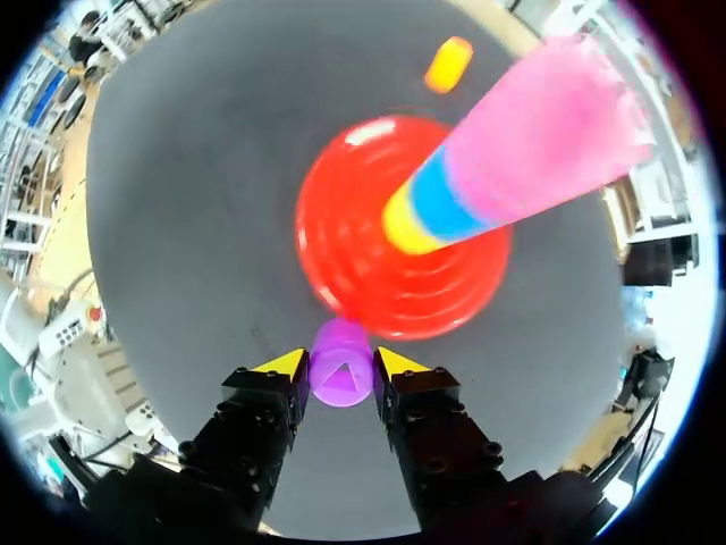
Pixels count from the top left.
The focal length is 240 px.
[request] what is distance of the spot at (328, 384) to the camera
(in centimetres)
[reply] 10.6 cm
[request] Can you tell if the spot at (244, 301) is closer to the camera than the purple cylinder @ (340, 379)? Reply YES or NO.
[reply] NO
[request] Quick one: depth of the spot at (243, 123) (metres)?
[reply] 0.175 m
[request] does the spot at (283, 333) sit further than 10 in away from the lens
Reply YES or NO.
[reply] NO
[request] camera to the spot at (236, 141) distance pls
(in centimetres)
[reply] 17.5 cm
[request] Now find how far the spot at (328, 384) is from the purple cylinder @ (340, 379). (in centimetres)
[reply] 0.7 cm
